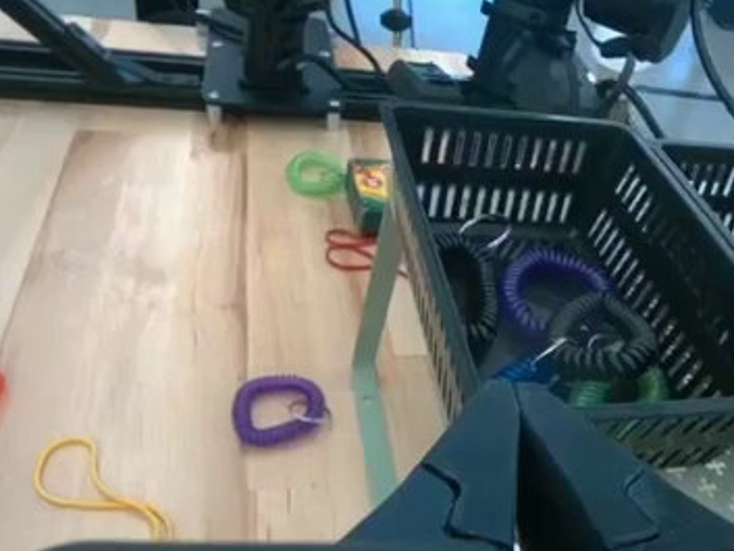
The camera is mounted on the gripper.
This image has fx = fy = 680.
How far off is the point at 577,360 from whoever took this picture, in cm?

In this image, the depth of the point at 577,360 is roughly 20.9 centimetres.

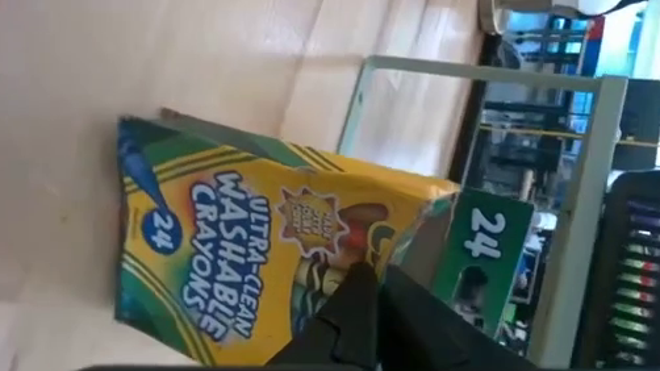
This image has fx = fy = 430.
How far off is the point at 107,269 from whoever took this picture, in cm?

In this image, the depth of the point at 107,269 is roughly 14.3 centimetres.

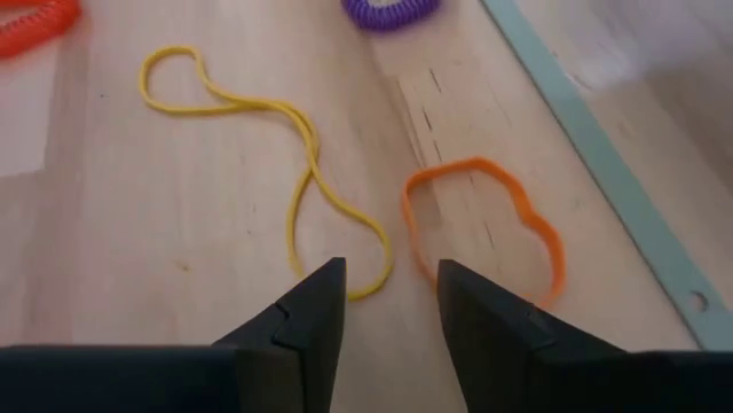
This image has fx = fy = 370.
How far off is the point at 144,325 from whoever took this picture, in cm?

In this image, the depth of the point at 144,325 is roughly 11.6 centimetres.

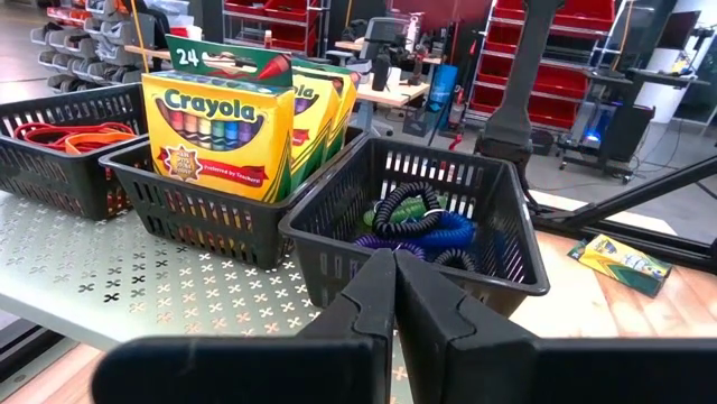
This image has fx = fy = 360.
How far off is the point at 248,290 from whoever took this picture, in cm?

In this image, the depth of the point at 248,290 is roughly 19.4 centimetres.

